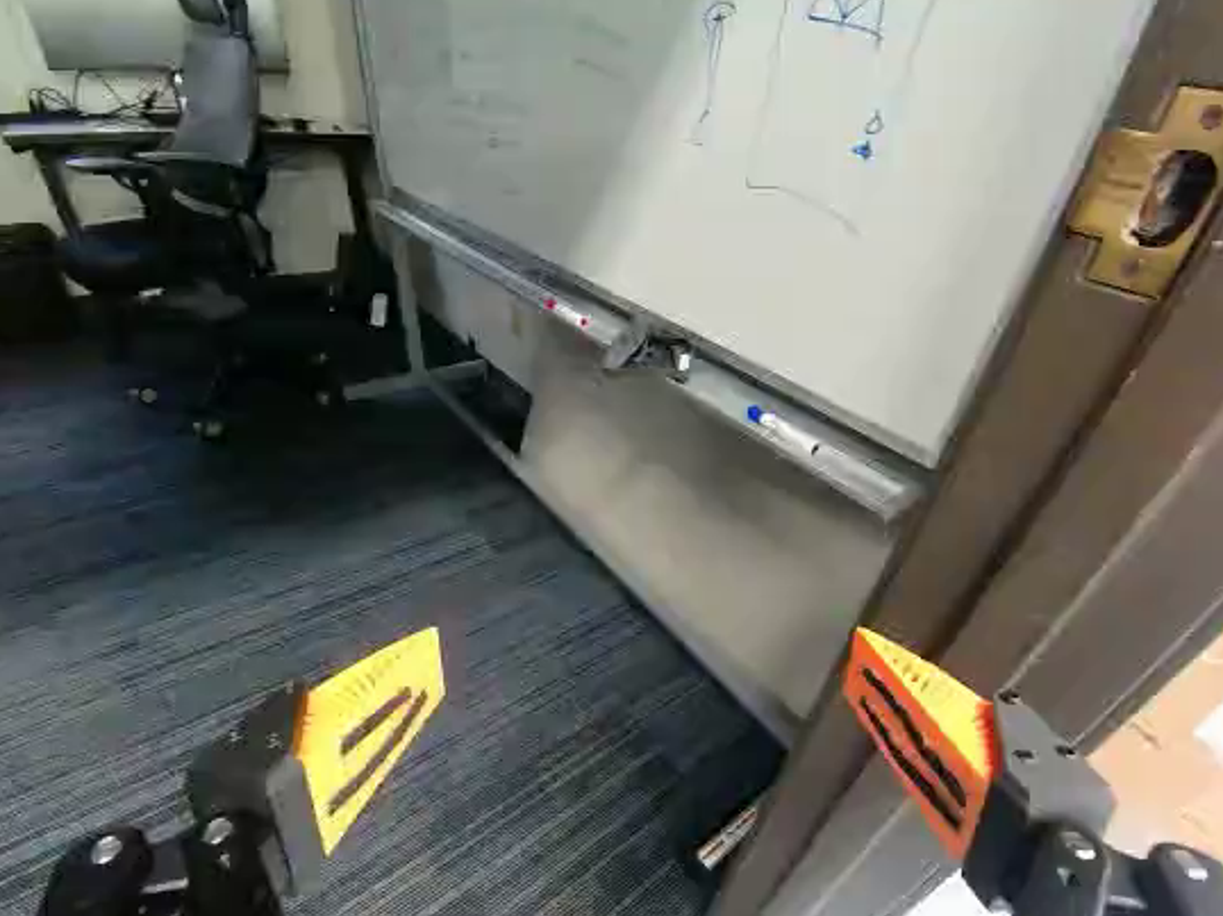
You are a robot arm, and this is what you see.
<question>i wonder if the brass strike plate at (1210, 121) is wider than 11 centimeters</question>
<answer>No</answer>
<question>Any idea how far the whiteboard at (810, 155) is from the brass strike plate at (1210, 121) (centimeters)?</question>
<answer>Roughly 50.2 centimeters</answer>
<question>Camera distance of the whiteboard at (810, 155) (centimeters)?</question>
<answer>Roughly 60.4 centimeters</answer>
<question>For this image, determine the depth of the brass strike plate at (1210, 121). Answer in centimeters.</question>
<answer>Roughly 18.0 centimeters</answer>
